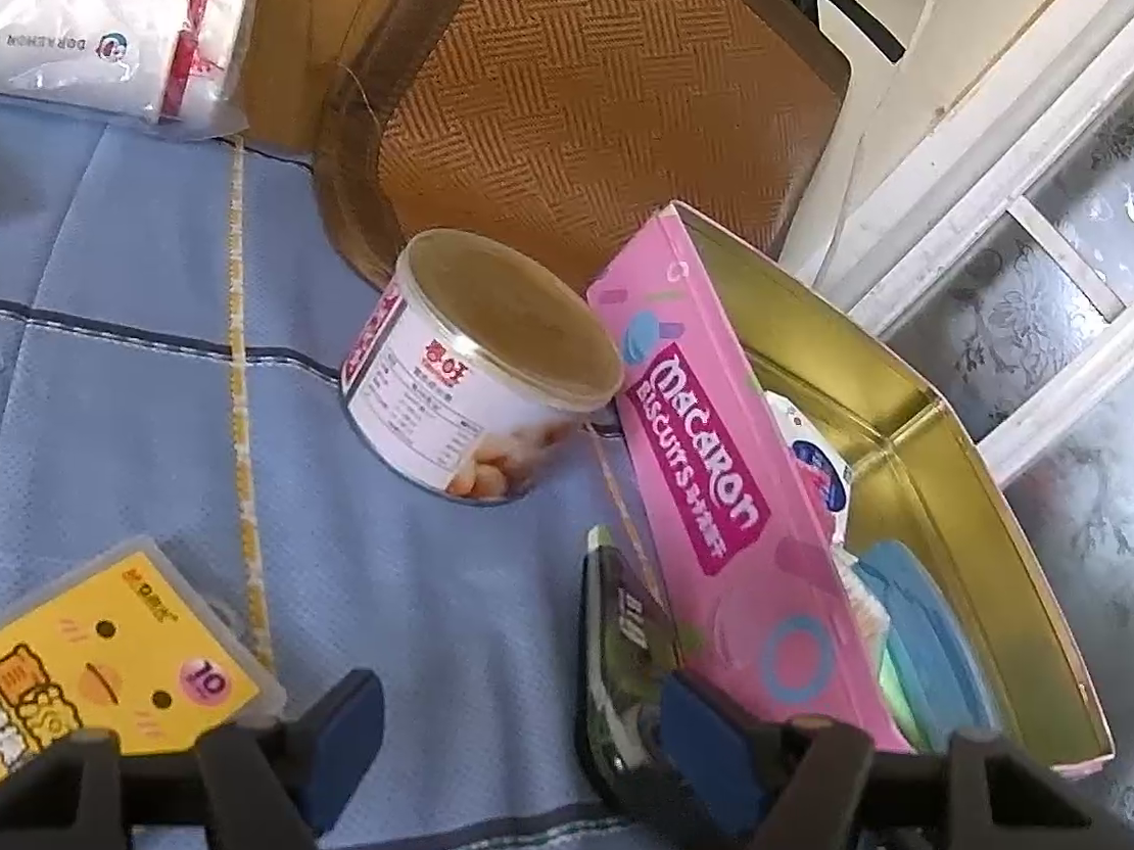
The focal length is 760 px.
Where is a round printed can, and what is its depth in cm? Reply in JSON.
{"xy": [477, 361], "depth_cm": 21.0}
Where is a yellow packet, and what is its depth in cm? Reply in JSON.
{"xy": [120, 647], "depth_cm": 14.2}
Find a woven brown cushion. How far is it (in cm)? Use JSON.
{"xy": [579, 61], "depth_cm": 38.7}
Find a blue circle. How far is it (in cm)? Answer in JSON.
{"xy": [807, 624], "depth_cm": 21.6}
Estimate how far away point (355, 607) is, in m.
0.20
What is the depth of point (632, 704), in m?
0.22
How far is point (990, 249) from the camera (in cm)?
58.2
